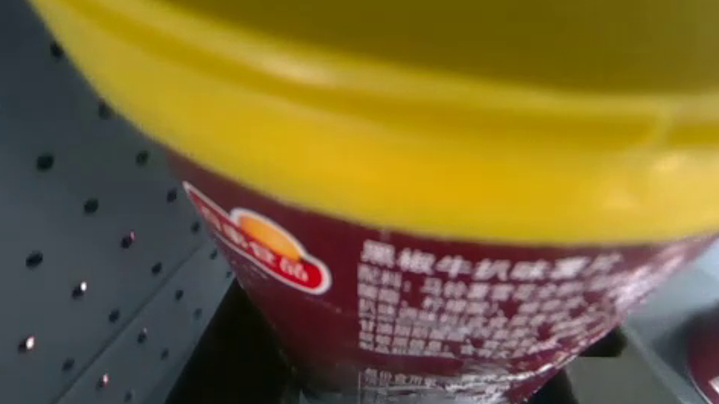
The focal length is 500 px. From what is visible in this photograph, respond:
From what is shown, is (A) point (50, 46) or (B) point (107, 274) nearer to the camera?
(A) point (50, 46)

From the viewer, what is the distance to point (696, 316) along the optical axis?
0.248 metres

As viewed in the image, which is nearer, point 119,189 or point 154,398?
point 119,189

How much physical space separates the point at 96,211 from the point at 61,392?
81 millimetres

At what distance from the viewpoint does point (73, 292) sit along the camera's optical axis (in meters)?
0.186

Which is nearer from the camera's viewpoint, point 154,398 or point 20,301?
point 20,301

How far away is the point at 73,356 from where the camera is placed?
194 millimetres

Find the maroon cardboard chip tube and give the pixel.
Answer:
(467,315)

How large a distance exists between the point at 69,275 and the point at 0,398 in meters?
0.049

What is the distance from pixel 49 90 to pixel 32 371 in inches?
4.14

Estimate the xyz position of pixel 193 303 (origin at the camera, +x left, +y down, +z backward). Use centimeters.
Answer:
(8.4, 5.1, -24.9)

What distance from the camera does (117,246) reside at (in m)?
0.192

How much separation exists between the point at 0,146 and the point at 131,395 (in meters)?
0.143

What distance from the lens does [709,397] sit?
223 millimetres

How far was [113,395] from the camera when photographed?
222 mm

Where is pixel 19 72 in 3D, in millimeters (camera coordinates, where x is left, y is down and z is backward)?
(95, -36, -139)

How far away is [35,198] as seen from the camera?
0.511 feet

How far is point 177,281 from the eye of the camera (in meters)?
0.231
